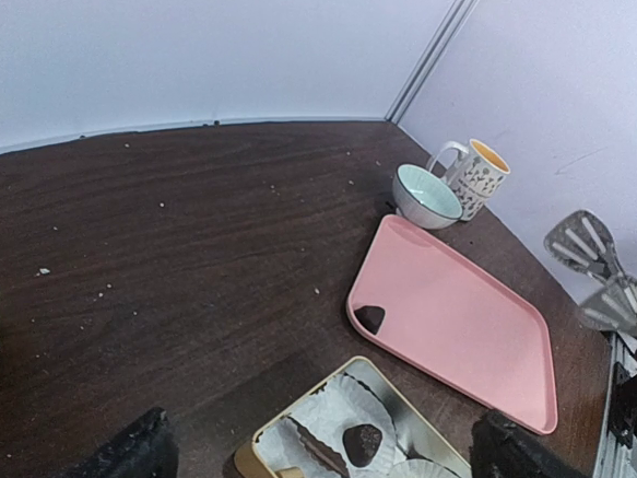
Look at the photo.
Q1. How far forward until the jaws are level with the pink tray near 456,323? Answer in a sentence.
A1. In the pointing direction, the distance still to close between the jaws and the pink tray near 456,323 is 0.275 m.

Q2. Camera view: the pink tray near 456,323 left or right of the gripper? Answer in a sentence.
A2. The side of the gripper that the pink tray near 456,323 is on is the right.

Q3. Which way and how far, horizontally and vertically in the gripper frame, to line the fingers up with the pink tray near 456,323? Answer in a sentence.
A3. Aligning the claw with the pink tray near 456,323 in the end effector's frame takes 0.157 m to the right and 0.169 m down.

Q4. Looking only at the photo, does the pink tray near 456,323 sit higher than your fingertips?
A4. Yes.

